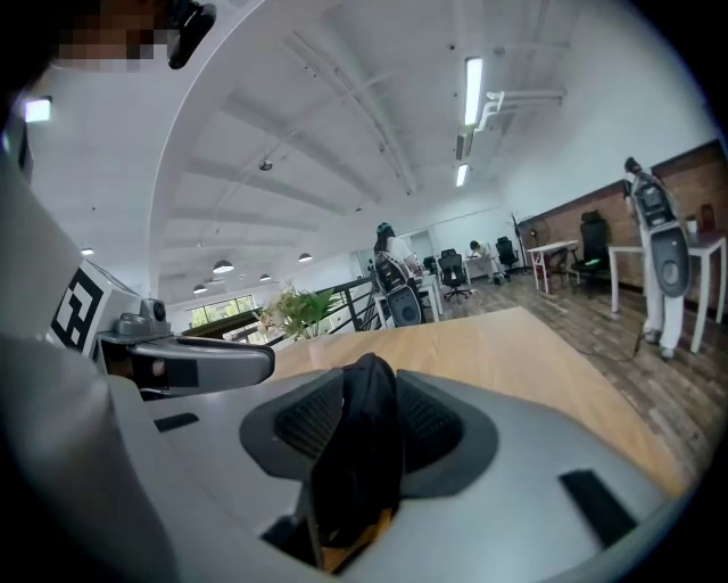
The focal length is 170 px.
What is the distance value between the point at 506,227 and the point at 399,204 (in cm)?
348.2

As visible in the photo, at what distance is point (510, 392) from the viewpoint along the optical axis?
0.751ft

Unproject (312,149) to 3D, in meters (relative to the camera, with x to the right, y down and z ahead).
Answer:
(-1.022, -2.597, 2.678)

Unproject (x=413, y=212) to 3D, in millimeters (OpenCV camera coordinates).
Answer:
(1590, -2472, 5372)

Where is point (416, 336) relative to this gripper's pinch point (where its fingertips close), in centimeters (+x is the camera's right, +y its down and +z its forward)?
(20.2, 13.9, 52.0)

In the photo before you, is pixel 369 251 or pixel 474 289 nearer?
pixel 474 289

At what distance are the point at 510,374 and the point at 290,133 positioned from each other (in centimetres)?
356.7

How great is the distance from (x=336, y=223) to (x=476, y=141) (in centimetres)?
483.8

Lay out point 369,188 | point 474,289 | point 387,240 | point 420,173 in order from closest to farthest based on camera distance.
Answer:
point 387,240, point 474,289, point 420,173, point 369,188

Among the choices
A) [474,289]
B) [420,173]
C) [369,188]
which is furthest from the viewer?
[369,188]

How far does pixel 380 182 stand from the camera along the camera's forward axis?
15.075ft

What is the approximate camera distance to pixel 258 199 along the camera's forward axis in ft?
12.013

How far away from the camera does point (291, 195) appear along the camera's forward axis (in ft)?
13.023

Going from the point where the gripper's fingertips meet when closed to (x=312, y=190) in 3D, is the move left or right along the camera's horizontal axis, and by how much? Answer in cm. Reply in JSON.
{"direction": "left", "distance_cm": 147.1}

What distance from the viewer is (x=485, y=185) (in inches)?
163.07

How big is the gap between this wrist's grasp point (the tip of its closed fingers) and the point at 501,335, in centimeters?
53.1

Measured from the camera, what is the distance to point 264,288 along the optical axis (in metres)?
5.489

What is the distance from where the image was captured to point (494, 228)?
14.017 ft

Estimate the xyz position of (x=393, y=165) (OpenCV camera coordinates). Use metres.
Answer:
(0.637, -2.841, 3.534)

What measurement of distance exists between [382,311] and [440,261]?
2.018 meters

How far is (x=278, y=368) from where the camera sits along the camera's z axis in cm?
63.5

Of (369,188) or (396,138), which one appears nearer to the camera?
(396,138)

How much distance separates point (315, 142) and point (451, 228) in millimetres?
4406

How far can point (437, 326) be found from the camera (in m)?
0.662

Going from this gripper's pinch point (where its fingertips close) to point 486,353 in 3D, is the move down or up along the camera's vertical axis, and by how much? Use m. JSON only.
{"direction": "down", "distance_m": 0.123}

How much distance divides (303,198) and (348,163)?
64.83 inches

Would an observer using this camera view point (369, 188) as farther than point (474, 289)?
Yes
